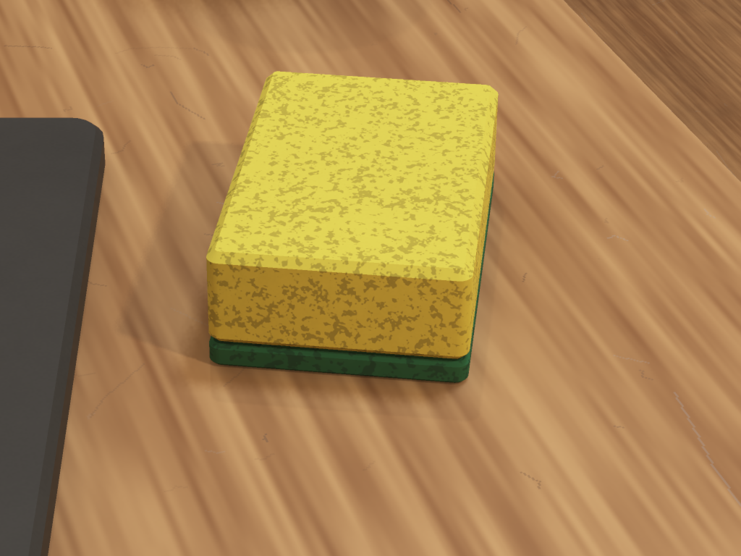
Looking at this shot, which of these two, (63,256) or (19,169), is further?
(19,169)

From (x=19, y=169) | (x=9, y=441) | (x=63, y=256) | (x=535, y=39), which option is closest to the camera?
(x=9, y=441)

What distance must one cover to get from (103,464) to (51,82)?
18.0 centimetres

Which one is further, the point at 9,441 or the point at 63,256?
the point at 63,256

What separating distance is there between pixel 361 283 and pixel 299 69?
6.18 inches

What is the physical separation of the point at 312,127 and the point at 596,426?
10.9 centimetres

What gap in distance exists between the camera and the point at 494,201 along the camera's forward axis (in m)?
0.562

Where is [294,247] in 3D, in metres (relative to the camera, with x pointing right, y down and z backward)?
(-0.017, -0.007, -0.484)

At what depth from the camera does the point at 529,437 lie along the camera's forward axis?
1.563 feet

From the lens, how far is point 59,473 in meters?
0.460

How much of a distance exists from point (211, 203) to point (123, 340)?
66 mm

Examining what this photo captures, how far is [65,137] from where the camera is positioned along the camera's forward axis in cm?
56.4

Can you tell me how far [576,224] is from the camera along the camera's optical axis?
1.814ft

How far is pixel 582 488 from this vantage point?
461 millimetres

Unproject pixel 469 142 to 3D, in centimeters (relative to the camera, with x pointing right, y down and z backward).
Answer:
(2.4, -3.3, -52.6)

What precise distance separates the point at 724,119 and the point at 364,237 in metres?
1.432

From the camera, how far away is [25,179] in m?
0.545

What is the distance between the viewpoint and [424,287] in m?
0.479

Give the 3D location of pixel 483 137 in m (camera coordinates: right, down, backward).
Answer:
(0.028, -0.034, -0.528)

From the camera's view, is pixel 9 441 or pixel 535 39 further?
pixel 535 39

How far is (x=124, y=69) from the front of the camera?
2.043 feet

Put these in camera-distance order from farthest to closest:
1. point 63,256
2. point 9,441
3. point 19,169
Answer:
point 19,169 → point 63,256 → point 9,441

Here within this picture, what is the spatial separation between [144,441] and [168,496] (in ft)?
0.067
